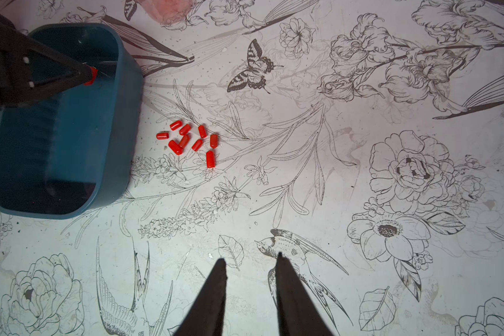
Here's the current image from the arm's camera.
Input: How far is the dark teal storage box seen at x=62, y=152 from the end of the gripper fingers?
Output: It's 386 millimetres.
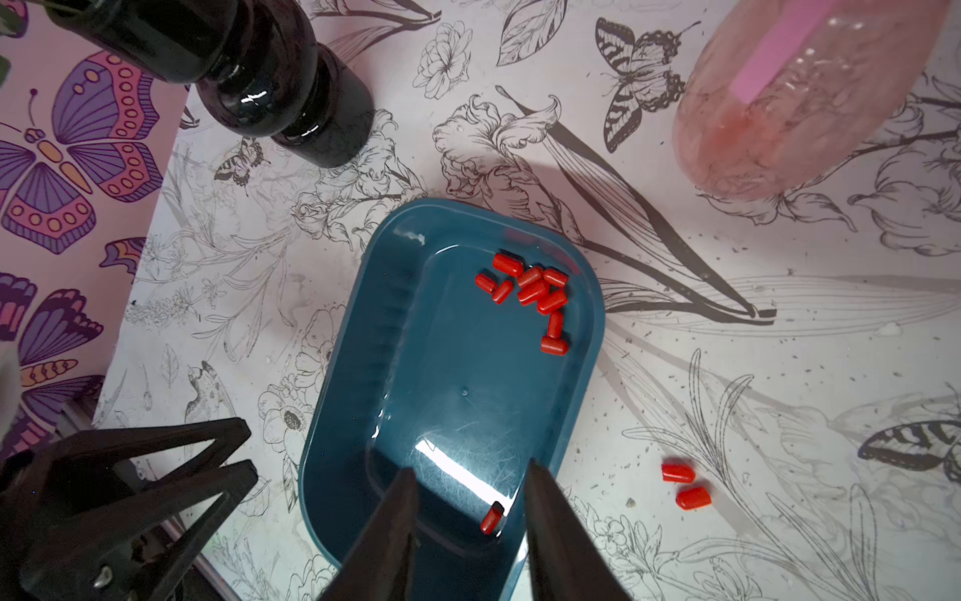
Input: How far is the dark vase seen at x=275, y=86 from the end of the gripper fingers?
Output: It's 282 millimetres.
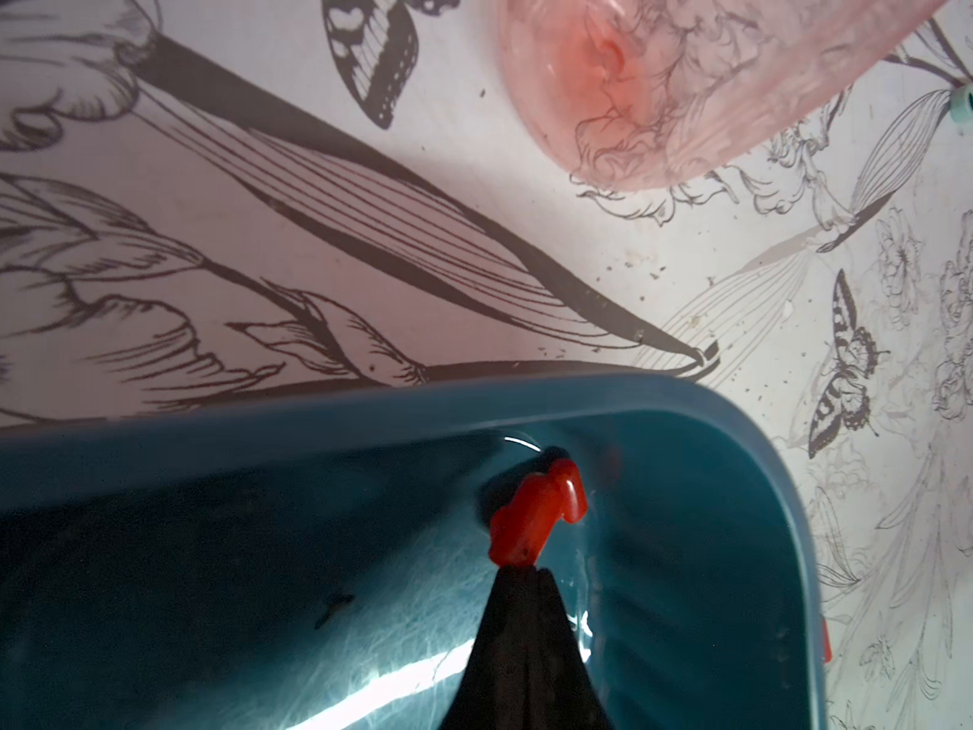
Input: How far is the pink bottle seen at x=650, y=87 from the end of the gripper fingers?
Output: It's 150 millimetres.
